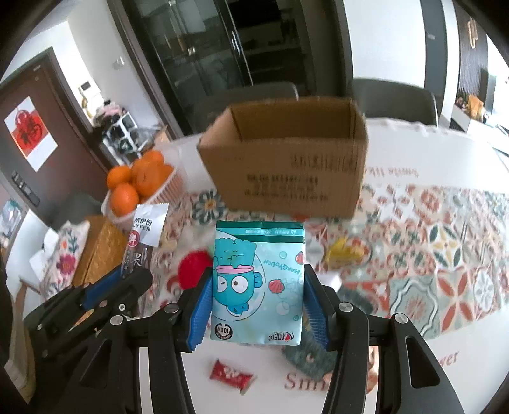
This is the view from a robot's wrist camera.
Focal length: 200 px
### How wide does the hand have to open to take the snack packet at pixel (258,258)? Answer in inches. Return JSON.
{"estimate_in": 2.0}

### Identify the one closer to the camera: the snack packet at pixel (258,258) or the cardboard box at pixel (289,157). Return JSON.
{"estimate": "snack packet"}

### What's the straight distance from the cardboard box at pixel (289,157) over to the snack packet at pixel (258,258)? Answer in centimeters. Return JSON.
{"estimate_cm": 16.5}

